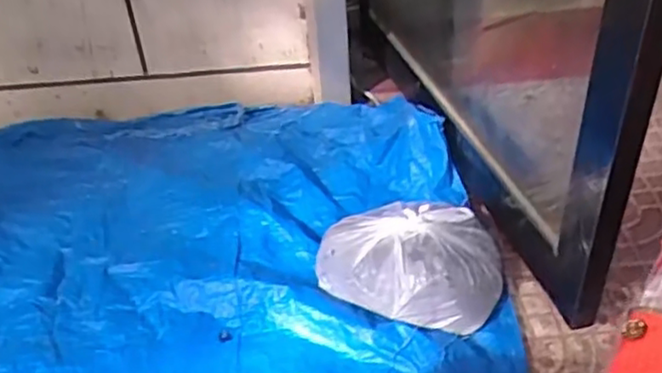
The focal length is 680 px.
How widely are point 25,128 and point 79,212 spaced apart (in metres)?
0.280

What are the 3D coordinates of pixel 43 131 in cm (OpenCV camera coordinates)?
(-58.5, -11.2, 138.3)

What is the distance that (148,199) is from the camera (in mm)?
1238

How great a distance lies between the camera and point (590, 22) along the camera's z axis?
176.9 cm

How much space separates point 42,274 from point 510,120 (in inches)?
37.10

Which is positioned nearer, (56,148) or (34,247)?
(34,247)

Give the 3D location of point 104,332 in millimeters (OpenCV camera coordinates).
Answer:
(-347, 223, 1040)

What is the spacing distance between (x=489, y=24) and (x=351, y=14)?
39.6cm

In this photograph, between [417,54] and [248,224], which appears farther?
[417,54]

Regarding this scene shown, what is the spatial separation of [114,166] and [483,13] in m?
0.962

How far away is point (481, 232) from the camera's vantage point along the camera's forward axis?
1069mm

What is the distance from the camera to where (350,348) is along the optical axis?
973 mm

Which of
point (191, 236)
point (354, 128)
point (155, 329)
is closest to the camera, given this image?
point (155, 329)

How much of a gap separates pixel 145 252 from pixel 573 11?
1.267 m

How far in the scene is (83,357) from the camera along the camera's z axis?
1006 mm

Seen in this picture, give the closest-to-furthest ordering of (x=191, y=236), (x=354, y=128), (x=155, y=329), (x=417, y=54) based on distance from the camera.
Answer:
1. (x=155, y=329)
2. (x=191, y=236)
3. (x=354, y=128)
4. (x=417, y=54)

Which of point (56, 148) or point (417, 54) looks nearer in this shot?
point (56, 148)

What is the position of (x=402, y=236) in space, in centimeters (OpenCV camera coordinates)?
(10.6, 7.4, 101.4)

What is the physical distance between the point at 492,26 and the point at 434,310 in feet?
3.023

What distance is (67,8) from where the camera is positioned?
4.043ft

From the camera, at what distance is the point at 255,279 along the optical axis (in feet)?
3.449

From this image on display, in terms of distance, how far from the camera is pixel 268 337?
3.291 ft

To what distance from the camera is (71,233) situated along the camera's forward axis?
3.919 feet
